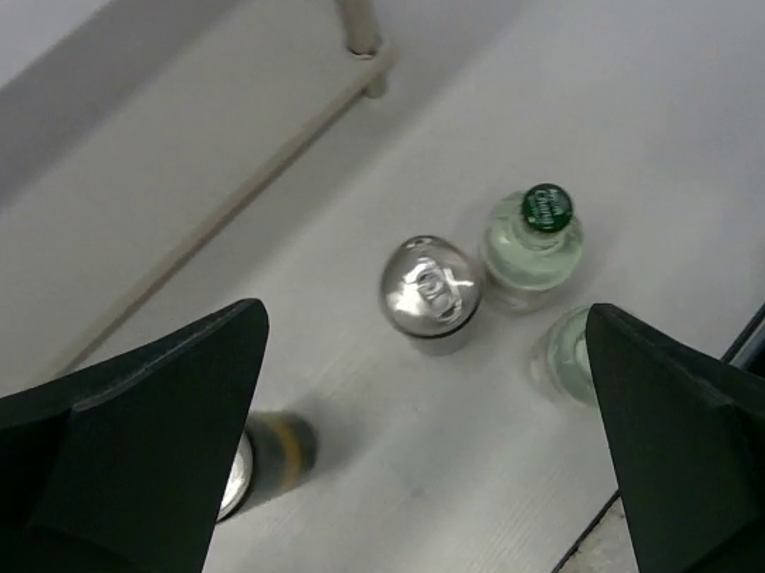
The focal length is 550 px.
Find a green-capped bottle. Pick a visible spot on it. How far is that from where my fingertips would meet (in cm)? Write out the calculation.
Where the fingertips would meet: at (425, 312), depth ≈ 14.9 cm
Green-capped bottle: at (531, 247), depth ≈ 29.5 cm
Ahead = object depth - fingertip depth = 29.5 - 14.9 = 14.6 cm
Right of the fingertips ≈ 5.1 cm
Down from the fingertips ≈ -1.8 cm
Total distance = sqrt(ahead^2 + right^2 + down^2) = sqrt(14.6^2 + 5.1^2 + (-1.8)^2) = 15.6 cm
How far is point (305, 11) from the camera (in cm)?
42.8
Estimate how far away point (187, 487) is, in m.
0.107
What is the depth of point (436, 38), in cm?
49.5
